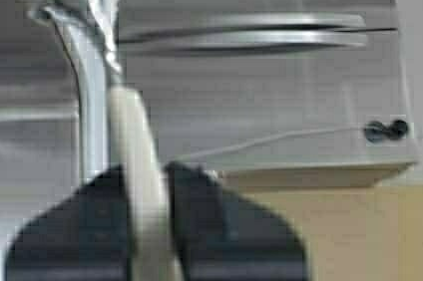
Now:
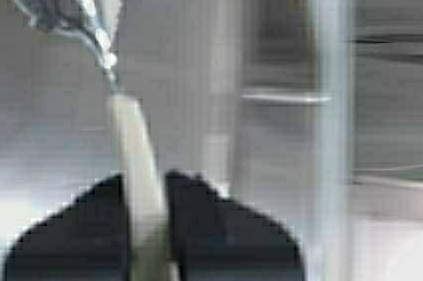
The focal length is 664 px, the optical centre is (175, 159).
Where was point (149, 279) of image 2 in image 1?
moved
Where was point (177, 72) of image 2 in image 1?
out of view
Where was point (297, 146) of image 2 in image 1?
[59, 164]
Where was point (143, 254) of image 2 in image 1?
moved
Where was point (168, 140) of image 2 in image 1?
out of view
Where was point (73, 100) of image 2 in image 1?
out of view
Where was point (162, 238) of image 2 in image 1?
moved
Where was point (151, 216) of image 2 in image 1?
moved
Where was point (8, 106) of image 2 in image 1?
out of view
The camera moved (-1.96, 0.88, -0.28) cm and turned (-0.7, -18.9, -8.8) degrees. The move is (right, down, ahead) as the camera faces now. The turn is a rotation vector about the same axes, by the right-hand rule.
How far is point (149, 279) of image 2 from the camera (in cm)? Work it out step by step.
Match in image 1: it moved, so can't triangulate
Estimated depth ≈ 11.2 cm
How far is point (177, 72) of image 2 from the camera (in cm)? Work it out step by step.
Match in image 1: out of view, so can't triangulate
Estimated depth ≈ 35.1 cm
